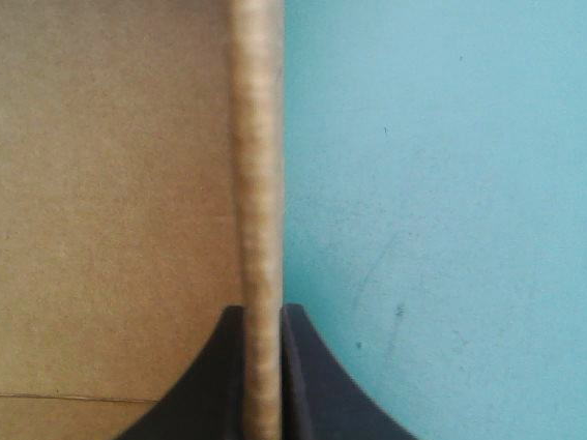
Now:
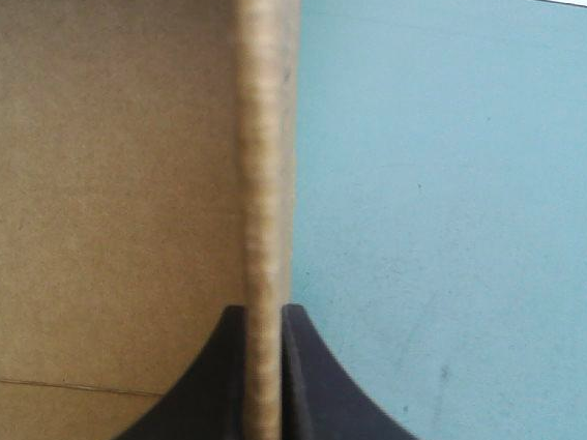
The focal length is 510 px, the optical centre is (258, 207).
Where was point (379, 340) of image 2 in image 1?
[337, 280]
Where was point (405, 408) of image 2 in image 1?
[358, 344]
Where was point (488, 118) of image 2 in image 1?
[460, 58]
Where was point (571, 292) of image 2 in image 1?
[535, 232]
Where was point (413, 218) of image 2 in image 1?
[377, 162]
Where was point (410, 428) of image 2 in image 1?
[363, 363]
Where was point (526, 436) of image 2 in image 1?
[478, 372]
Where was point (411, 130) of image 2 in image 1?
[380, 73]
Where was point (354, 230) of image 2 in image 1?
[318, 175]
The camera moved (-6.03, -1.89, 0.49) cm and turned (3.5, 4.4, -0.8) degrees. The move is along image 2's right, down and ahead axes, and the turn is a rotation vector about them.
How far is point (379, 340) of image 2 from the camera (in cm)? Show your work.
Same point in image 1: (337, 280)
Lens distortion: small
Corrected for the turn = (337, 280) rotated by (-3.5, -4.4, 0.8) degrees = (297, 312)
Parallax in x = 297 − 379 = -82 px
Pixels from centre = 297 − 258 = 39 px
Depth = (focal length × move right − pixels from centre × move ahead) / parallax = (510 × (-6.03) − 39 × 0.49) / (-82) = (-3075.3 − 19.11) / (-82) = -3094.41 / (-82) = 37.7 cm
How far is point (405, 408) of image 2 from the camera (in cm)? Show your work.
Same point in image 1: (358, 344)
Lens distortion: small
Corrected for the turn = (358, 344) rotated by (-3.5, -4.4, 0.8) degrees = (317, 377)
Parallax in x = 317 − 405 = -88 px
Pixels from centre = 317 − 258 = 59 px
Depth = (focal length × move right − pixels from centre × move ahead) / parallax = (510 × (-6.03) − 59 × 0.49) / (-88) = (-3075.3 − 28.91) / (-88) = -3104.21 / (-88) = 35.3 cm
